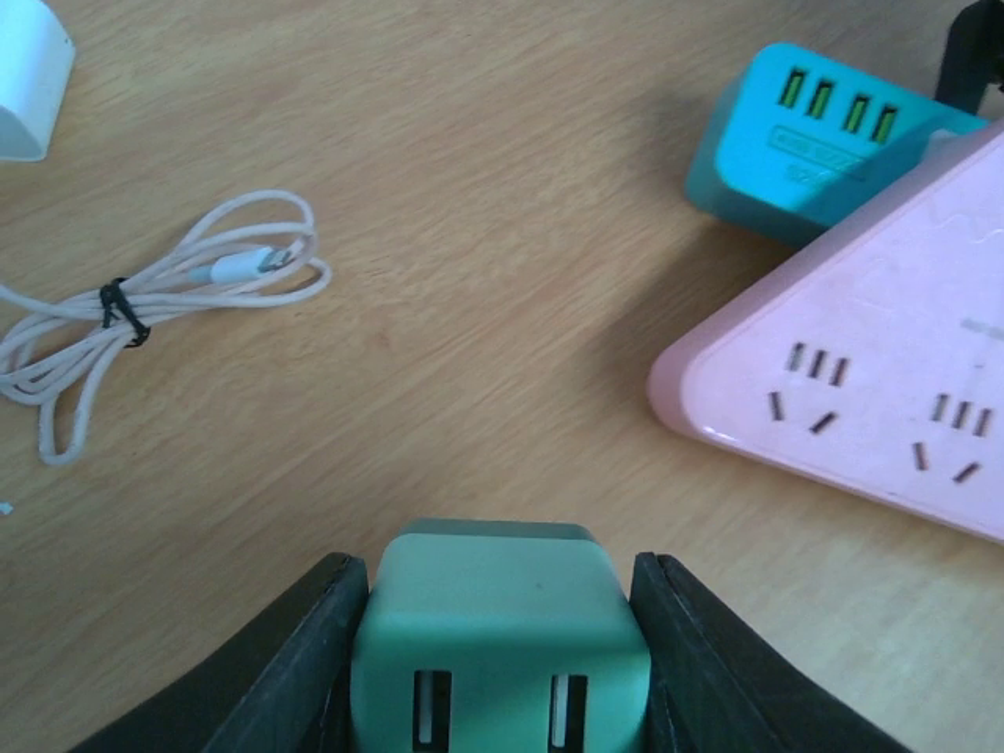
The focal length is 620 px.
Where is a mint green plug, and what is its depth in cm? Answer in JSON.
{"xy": [499, 643], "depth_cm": 7.9}
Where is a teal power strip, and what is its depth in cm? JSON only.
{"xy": [810, 134], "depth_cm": 19.2}
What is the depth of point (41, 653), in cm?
14.9
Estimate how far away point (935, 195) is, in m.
0.16
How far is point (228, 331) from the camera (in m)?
0.18
